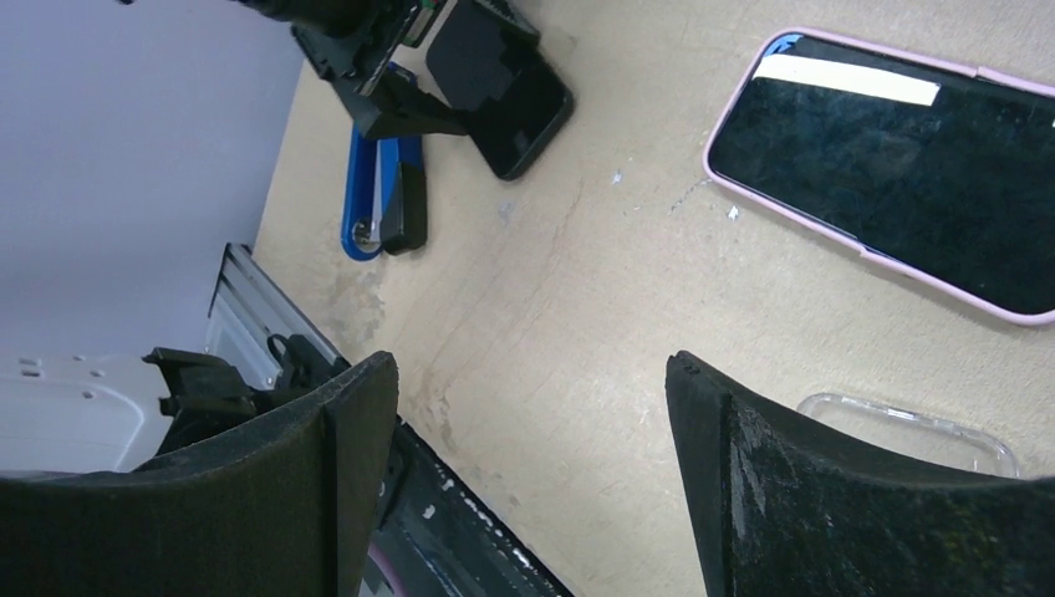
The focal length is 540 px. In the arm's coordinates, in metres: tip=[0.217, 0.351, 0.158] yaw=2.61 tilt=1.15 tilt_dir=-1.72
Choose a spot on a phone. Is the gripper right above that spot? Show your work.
Phone: at (888, 143)
Going straight down, the gripper lands at: (728, 364)
Gap right in the image ≈ 0.074 m
Gap up in the image ≈ 0.087 m
Image right, in the arm's axes = (cos(yaw), sin(yaw)) = (cos(2.61), sin(2.61)) = (-0.862, 0.507)
Image up, in the arm's axes = (-sin(yaw), cos(yaw)) = (-0.507, -0.862)
Move = gap right * image right + gap up * image up = 0.074 * (-0.862, 0.507) + 0.087 * (-0.507, -0.862) = (-0.108, -0.037) m
Target = tip + move = (0.217, 0.351) + (-0.108, -0.037) = (0.109, 0.314) m
Distance to move = sqrt((-0.108)^2 + (-0.037)^2) = 0.114 m
Lined up (within 0.02 m)? 0.114 >= 0.02, so no
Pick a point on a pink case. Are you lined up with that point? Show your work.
Pink case: at (979, 74)
Going straight down, the gripper lands at: (728, 364)
Gap right in the image ≈ 0.104 m
Gap up in the image ≈ 0.105 m
Image right, in the arm's axes = (cos(yaw), sin(yaw)) = (cos(2.61), sin(2.61)) = (-0.862, 0.507)
Image up, in the arm's axes = (-sin(yaw), cos(yaw)) = (-0.507, -0.862)
Move = gap right * image right + gap up * image up = 0.104 * (-0.862, 0.507) + 0.105 * (-0.507, -0.862) = (-0.143, -0.038) m
Target = tip + move = (0.217, 0.351) + (-0.143, -0.038) = (0.074, 0.313) m
Distance to move = sqrt((-0.143)^2 + (-0.038)^2) = 0.148 m
Lined up (within 0.02 m)? 0.148 >= 0.02, so no
